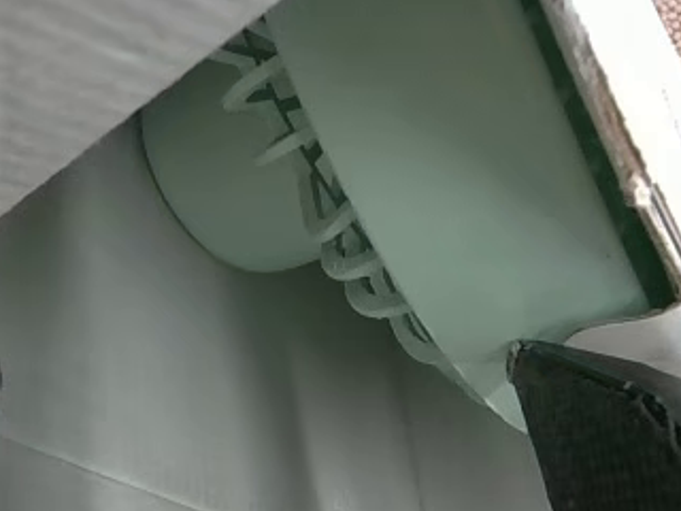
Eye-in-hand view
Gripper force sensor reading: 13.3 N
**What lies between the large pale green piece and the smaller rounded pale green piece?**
a row of pale loops

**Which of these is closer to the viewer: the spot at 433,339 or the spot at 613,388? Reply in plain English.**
The nearer one is the spot at 613,388.

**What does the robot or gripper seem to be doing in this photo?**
handling a pale green object

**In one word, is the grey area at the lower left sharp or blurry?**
Blurry

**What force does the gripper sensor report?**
The gripper force sensor reports 13.3 N.

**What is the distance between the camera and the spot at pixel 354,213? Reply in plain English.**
About 10.8cm from the camera.

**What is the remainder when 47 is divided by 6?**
five

